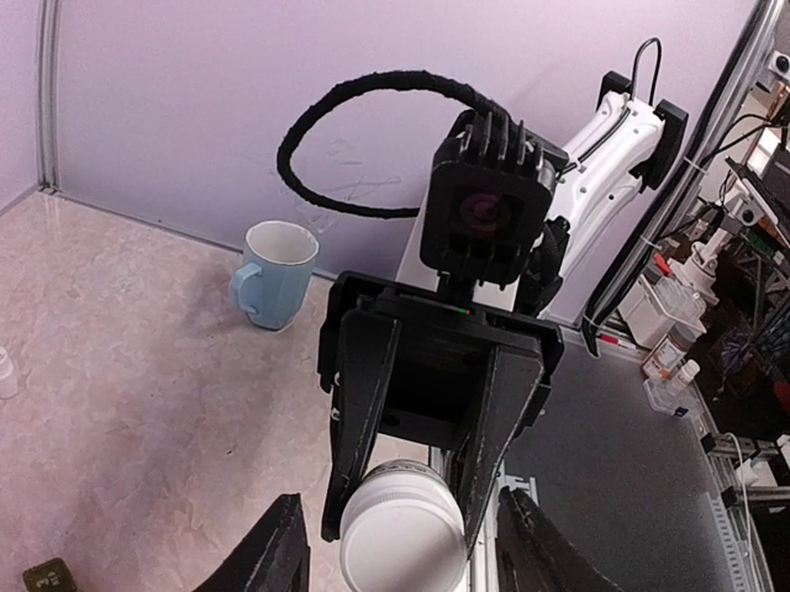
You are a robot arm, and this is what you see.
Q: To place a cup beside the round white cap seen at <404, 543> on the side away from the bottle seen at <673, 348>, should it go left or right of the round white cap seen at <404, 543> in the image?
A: left
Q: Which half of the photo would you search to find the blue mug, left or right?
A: left
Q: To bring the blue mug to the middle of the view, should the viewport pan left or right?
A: left
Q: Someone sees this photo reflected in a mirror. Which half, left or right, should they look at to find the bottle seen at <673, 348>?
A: left
